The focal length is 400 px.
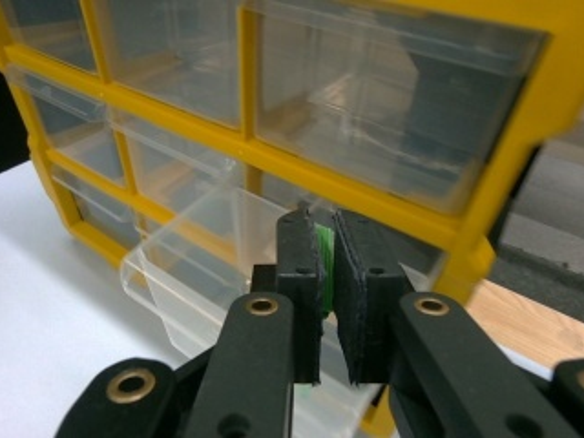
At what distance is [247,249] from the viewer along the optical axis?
23.0cm

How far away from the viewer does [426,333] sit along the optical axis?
64 millimetres

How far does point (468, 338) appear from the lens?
0.063m

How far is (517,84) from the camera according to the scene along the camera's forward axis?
13.5cm

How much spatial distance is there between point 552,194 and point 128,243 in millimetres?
1790

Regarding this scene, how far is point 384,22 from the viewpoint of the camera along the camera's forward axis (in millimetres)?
140

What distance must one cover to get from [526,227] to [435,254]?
1549 mm

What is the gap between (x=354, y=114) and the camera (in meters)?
0.179

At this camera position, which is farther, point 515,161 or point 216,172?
point 216,172

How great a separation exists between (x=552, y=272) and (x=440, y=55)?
147.1cm

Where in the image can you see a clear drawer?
(203, 265)

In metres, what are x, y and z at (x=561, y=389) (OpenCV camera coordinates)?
(0.038, 0.024, 0.056)

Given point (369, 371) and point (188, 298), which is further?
point (188, 298)

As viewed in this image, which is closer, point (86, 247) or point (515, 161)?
point (515, 161)

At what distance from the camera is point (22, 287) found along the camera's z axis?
400 mm

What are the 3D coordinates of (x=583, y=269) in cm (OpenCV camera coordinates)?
(99.1, 17.1, 135.1)

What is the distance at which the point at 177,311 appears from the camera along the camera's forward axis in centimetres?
16.9

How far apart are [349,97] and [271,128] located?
0.050 meters
